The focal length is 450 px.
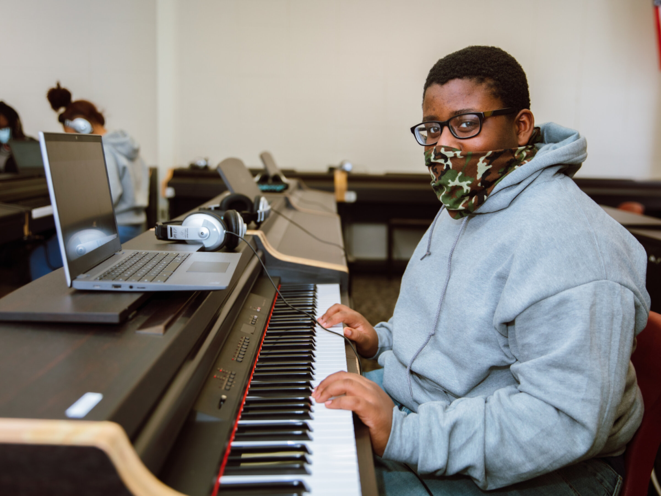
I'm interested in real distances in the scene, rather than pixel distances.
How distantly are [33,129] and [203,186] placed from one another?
1.57 meters

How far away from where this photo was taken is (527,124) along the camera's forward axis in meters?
0.93

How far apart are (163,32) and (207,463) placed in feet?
13.7

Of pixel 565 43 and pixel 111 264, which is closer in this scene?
pixel 111 264

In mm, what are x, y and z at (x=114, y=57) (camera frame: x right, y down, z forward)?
(-1472, -1297, 3078)

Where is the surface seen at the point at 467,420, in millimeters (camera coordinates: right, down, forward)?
(231, 290, 762)

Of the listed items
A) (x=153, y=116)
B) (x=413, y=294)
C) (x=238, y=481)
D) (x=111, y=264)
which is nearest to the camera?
(x=238, y=481)

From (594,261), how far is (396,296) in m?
3.03

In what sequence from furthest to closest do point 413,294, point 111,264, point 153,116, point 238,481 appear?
1. point 153,116
2. point 413,294
3. point 111,264
4. point 238,481

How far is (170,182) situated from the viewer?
3.64 metres

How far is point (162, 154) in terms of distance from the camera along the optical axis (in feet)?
13.4

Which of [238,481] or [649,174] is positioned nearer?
[238,481]

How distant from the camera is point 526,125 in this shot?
93 cm

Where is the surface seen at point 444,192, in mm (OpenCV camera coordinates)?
(234, -114, 932)

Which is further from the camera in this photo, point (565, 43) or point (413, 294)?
point (565, 43)

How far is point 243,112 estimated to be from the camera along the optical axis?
416 cm

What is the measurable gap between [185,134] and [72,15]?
201 cm

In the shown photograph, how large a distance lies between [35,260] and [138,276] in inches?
91.8

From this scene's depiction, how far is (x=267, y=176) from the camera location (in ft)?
9.61

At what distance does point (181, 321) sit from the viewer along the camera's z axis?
2.55 feet

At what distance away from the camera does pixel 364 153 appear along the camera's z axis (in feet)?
14.0

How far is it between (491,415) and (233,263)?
58 cm

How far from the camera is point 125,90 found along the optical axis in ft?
10.7
